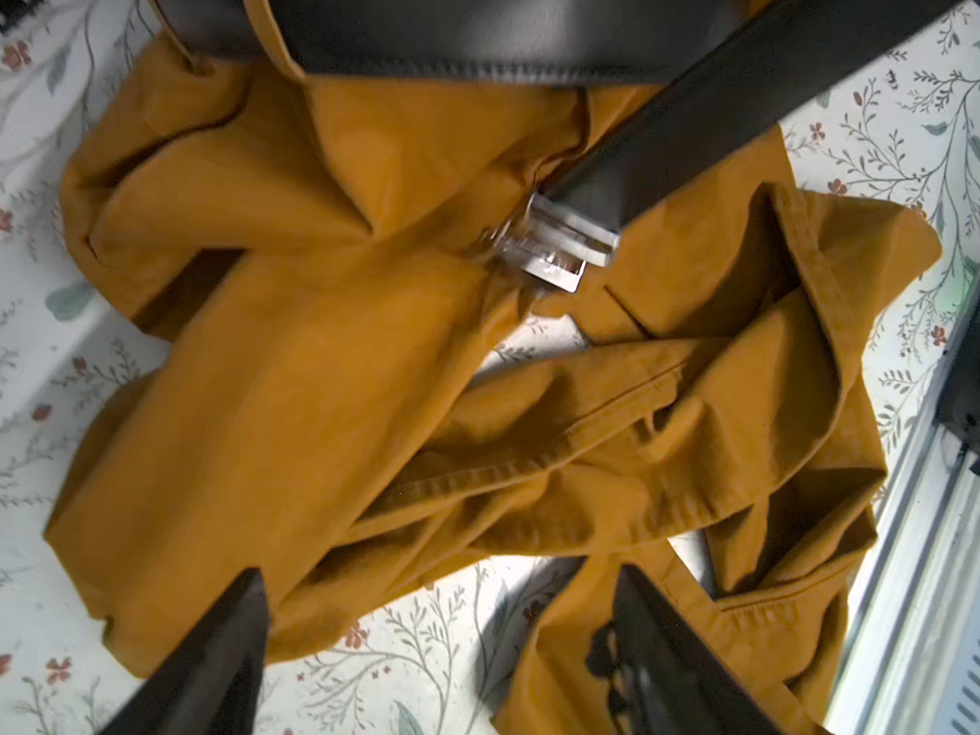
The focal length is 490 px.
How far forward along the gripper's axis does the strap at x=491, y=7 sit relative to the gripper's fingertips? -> 78 millimeters.
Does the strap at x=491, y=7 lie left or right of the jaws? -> Right.
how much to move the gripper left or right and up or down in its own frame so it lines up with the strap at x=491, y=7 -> Right by 14 millimeters; up by 97 millimeters.
